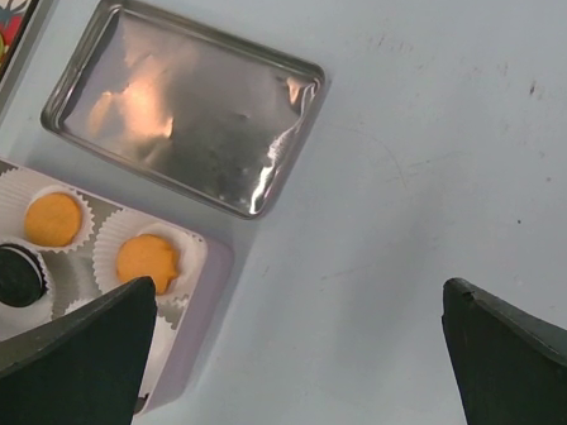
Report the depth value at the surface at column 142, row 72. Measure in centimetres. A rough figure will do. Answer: 38 cm
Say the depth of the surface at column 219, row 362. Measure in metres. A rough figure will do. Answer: 0.32 m
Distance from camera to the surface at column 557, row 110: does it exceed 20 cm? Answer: Yes
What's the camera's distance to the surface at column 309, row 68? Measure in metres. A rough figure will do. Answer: 0.35 m
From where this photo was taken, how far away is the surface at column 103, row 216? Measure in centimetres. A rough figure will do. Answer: 35 cm
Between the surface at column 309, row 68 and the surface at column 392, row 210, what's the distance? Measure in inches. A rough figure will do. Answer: 5 in
